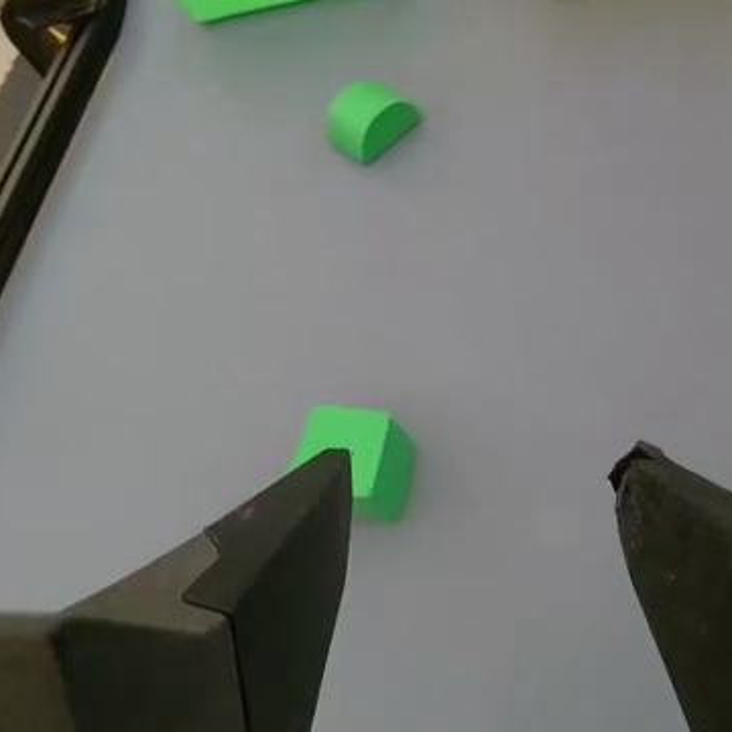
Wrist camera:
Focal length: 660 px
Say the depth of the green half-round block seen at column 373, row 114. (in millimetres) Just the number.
303
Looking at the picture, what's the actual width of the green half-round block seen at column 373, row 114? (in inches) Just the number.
1.5
